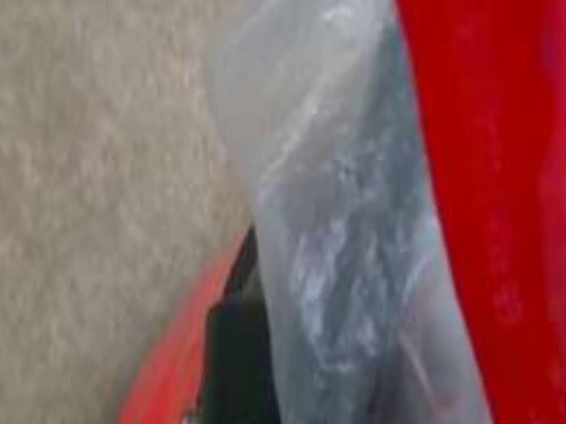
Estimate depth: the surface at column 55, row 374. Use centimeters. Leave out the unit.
35.4
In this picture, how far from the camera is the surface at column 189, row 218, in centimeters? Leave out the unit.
42.3
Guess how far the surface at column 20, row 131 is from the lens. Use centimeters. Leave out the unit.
38.7
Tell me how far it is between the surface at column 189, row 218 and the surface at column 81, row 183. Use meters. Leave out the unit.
0.066
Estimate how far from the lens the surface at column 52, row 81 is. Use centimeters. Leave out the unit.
40.6
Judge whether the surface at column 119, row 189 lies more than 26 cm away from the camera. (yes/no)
yes
